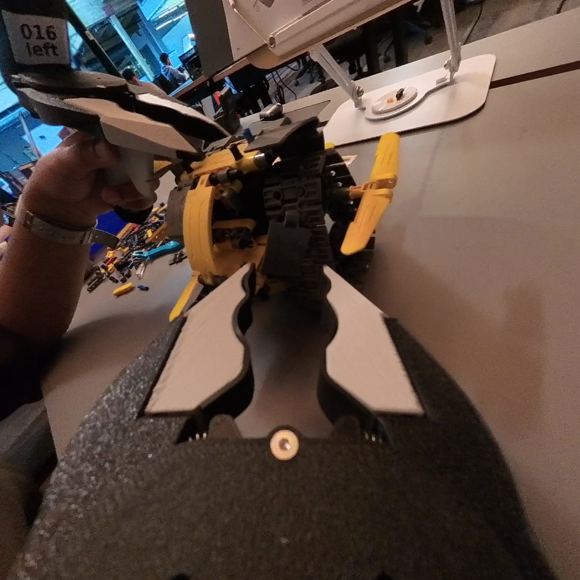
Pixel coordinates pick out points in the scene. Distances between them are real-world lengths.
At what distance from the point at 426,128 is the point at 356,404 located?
14.23 inches

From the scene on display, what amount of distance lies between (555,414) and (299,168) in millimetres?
176

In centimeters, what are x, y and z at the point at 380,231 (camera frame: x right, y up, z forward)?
(8.6, 5.6, 23.3)

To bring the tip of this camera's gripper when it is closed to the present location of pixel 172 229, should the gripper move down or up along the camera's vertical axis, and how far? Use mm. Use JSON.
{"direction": "up", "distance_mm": 28}

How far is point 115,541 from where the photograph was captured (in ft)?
0.130

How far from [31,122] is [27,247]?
21.078 feet

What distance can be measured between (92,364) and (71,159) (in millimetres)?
236

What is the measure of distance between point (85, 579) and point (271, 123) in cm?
67.4

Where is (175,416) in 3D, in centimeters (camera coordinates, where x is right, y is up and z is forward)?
(-2.9, -3.2, 6.1)

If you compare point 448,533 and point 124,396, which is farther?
point 124,396

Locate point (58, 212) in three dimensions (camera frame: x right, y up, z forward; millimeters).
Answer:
(-240, 80, 252)

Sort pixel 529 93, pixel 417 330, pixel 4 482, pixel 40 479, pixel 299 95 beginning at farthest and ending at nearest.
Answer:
pixel 299 95 → pixel 40 479 → pixel 529 93 → pixel 4 482 → pixel 417 330

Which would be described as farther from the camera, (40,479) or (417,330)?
(40,479)

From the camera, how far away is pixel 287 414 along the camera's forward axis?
168mm

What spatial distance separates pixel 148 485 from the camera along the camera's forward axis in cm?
4.6

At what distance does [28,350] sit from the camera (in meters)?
0.330

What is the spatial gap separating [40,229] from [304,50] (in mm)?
360

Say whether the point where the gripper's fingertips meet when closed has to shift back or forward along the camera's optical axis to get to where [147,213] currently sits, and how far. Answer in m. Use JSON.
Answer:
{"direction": "forward", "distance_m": 0.116}

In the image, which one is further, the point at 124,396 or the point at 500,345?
the point at 500,345

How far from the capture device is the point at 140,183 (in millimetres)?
199

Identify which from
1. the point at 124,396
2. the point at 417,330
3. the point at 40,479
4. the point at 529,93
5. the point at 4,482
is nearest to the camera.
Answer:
the point at 124,396

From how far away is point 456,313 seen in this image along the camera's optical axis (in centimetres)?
16.1

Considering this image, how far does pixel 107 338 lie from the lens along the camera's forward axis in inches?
12.87

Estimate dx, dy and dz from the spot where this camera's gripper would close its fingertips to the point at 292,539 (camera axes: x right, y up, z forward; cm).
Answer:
(0.0, -5.5, -11.3)

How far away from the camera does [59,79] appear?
0.184 meters

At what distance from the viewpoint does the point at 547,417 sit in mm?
116

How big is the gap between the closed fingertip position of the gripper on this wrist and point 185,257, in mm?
265
